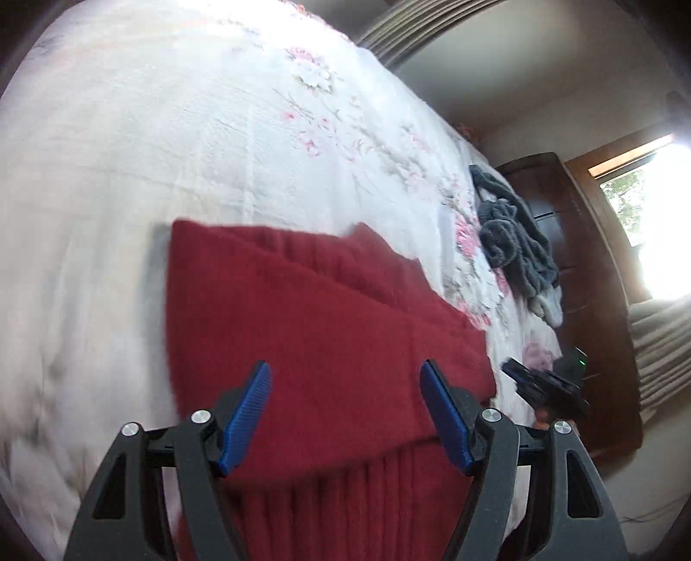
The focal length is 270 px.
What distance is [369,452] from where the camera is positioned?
0.571 ft

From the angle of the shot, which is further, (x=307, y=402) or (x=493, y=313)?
(x=493, y=313)

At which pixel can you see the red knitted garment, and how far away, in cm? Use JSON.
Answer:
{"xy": [302, 324], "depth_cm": 18.3}

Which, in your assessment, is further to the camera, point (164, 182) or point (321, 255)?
point (321, 255)

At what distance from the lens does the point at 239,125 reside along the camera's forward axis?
0.231 meters

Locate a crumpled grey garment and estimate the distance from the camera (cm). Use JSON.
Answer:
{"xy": [514, 237], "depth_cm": 63.1}

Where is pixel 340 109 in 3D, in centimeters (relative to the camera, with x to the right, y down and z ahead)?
(-0.9, -32.1, 38.9)

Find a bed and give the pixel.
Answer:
(130, 151)

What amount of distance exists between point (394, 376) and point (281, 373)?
10.9 cm

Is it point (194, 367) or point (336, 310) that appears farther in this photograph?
point (336, 310)

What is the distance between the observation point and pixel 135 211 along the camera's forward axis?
0.432 feet

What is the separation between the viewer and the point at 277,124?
10.77 inches

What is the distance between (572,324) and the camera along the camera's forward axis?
869 mm

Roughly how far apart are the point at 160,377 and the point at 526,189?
5.420ft

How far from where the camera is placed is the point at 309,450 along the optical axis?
0.145 m

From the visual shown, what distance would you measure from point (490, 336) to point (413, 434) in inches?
12.82

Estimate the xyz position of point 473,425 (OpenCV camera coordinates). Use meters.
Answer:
(0.042, 0.044, 0.071)

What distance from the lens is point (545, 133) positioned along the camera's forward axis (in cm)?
114.7

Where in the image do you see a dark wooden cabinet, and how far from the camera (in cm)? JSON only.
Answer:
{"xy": [562, 242], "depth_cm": 98.4}

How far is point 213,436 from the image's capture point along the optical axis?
0.214 ft

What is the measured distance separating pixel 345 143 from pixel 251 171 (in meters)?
0.195
